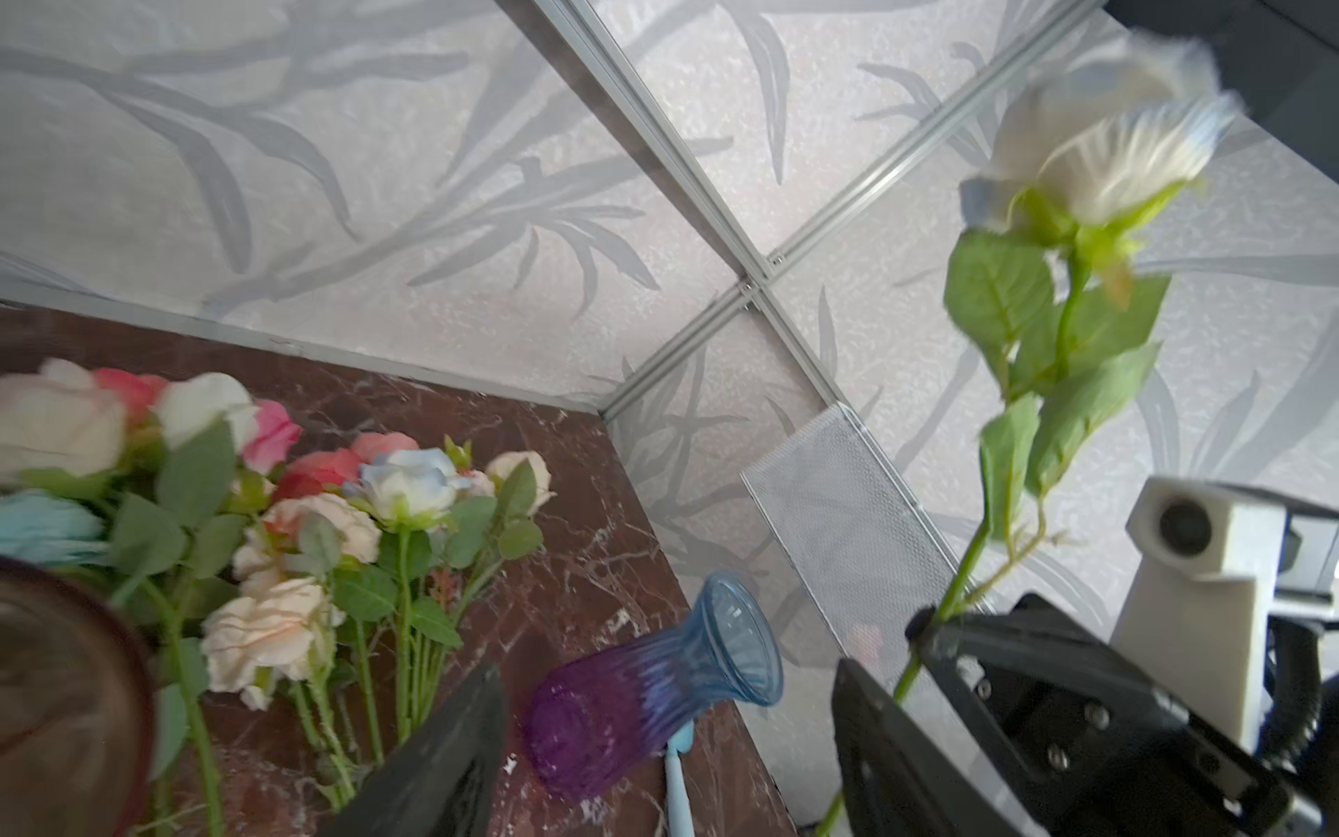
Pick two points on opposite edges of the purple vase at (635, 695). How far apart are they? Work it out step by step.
True size ≈ 23.3 cm
Endpoints: (529, 751), (769, 626)
Size in the image = sqrt((769 - 529)^2 + (751 - 626)^2) = 271 px
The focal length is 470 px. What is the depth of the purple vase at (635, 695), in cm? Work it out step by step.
Distance = focal length * true size / size in the image = 470 * 23.3 / 271 = 40.4 cm
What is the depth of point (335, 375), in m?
0.478
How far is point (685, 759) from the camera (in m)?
0.567
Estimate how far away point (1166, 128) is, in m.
0.144
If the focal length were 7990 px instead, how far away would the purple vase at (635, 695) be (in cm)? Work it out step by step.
Distance = focal length * true size / size in the image = 7990 * 23.3 / 271 = 687.0 cm
